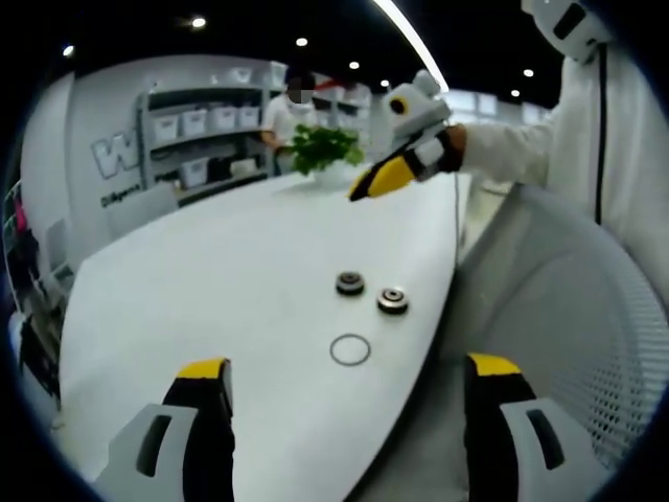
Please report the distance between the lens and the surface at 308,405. 173 mm
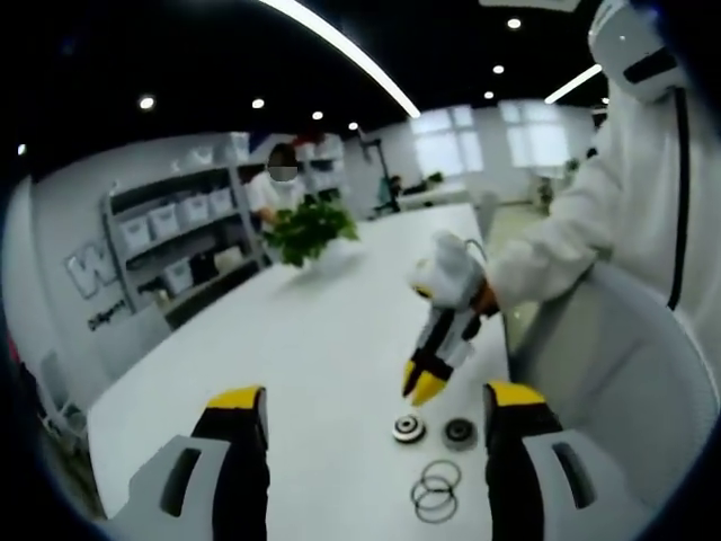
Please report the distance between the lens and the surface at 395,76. 3105 mm
